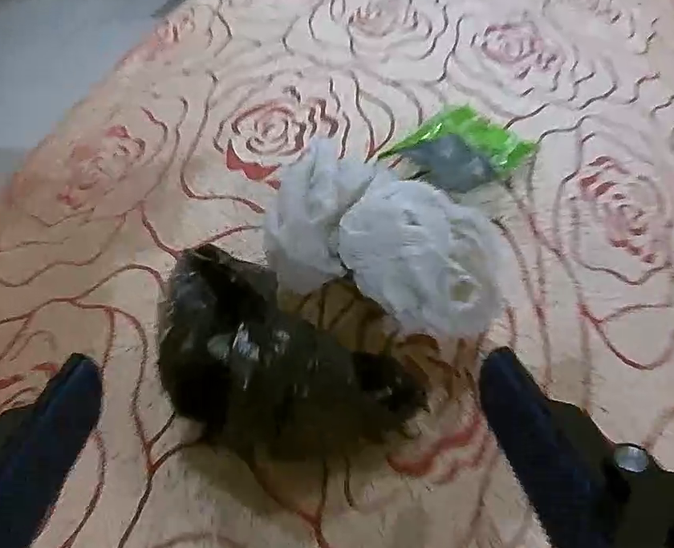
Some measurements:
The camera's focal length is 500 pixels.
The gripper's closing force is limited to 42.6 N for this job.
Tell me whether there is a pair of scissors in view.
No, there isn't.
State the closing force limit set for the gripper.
42.6 N
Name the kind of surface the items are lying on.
A pale surface with a reddish rose pattern
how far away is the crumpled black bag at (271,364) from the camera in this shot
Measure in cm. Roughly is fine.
12
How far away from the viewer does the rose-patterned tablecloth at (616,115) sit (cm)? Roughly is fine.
24
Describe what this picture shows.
Two dark gripper fingers reach toward a crumpled dark plastic item, with crumpled white tissue-like wads and a shiny green and grey wrapper lying behind it on a rose-patterned surface.
